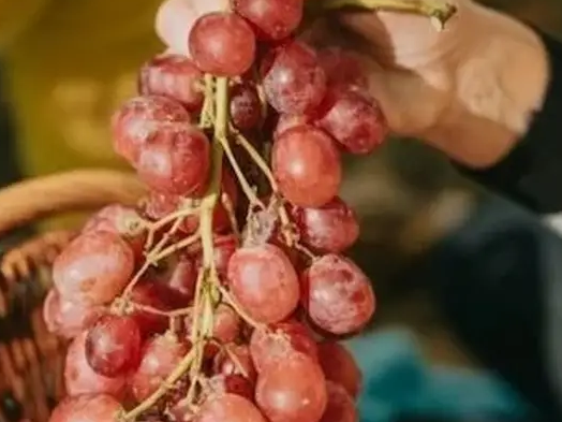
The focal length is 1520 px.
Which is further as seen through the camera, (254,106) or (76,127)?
(76,127)

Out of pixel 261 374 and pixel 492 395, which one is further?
pixel 492 395

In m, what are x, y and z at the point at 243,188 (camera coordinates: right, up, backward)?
(-0.01, 0.01, -0.61)

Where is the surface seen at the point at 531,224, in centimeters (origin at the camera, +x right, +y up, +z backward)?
(18, -1, -109)

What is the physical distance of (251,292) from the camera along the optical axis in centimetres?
59

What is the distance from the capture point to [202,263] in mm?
608

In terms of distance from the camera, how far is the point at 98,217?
25.8 inches

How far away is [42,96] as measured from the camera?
43.3 inches

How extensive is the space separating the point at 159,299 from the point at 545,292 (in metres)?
0.50

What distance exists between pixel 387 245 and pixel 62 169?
375 millimetres

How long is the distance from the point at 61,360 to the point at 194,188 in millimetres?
302

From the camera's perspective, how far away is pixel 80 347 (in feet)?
2.06

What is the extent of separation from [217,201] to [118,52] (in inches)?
19.0

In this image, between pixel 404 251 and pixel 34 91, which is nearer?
pixel 34 91

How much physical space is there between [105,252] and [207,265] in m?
0.05

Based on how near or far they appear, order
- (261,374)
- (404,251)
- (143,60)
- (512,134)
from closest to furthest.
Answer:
(261,374) → (512,134) → (143,60) → (404,251)

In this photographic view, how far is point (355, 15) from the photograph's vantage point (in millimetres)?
730

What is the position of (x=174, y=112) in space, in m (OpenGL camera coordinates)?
(-0.04, 0.04, -0.61)

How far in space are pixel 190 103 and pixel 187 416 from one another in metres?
0.13

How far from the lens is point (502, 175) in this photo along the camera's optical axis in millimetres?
841

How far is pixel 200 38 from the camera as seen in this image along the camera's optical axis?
1.95 feet

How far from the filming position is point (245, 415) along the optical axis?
1.93 ft

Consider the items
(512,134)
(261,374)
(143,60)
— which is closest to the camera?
(261,374)
